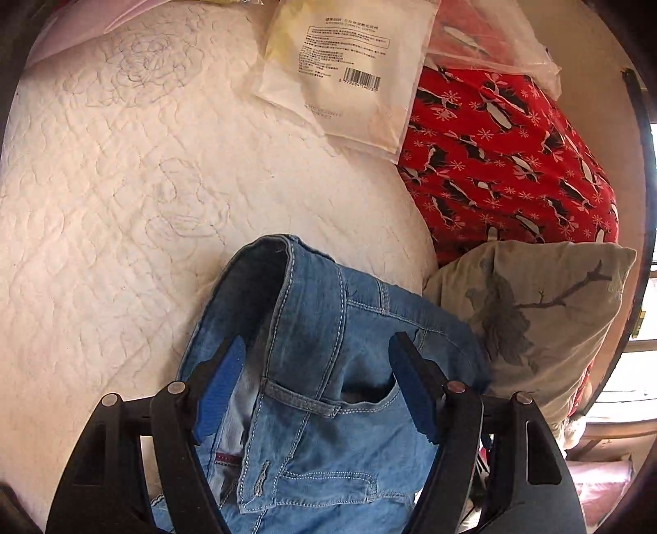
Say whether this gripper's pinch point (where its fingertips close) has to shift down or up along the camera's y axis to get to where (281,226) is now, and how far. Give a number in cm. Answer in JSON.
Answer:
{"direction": "up", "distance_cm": 6.5}

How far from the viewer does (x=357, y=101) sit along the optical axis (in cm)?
19.8

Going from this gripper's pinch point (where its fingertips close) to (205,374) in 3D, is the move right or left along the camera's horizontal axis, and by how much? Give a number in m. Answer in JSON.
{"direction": "left", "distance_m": 0.041}

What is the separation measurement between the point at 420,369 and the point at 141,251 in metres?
0.152

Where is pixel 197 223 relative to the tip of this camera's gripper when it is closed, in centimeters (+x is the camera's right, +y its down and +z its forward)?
(-7.4, -6.3, 0.9)

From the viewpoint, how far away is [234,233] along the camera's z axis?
0.154m

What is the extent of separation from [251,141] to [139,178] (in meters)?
0.084

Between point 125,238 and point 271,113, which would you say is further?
point 271,113

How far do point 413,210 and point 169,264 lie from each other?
0.263 metres

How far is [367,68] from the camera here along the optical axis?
0.179 metres

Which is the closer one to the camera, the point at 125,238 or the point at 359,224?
the point at 125,238

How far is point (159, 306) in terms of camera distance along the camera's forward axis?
0.406 feet

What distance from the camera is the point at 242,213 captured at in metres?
0.157

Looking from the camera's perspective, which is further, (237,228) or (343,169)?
(343,169)

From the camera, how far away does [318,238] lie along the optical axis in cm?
19.3

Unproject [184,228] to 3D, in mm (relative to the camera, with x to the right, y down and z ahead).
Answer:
(-81, -24, 134)

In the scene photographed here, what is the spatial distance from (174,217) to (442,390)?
158mm

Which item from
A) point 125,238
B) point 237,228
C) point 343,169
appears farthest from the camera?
point 343,169

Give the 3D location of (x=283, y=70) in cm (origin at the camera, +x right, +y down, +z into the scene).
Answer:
(-3.4, -18.5, 17.8)

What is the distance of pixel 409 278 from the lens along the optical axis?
26.4 cm

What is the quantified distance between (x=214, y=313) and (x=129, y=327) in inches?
2.16

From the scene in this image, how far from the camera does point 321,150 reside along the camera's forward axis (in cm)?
20.0

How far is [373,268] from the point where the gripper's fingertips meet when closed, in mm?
115

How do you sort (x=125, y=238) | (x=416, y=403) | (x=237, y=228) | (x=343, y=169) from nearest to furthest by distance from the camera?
1. (x=416, y=403)
2. (x=125, y=238)
3. (x=237, y=228)
4. (x=343, y=169)

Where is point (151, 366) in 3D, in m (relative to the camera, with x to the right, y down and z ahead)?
(-0.100, 0.058, 0.117)

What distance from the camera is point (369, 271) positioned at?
0.735ft

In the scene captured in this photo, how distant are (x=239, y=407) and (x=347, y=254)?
14.4cm
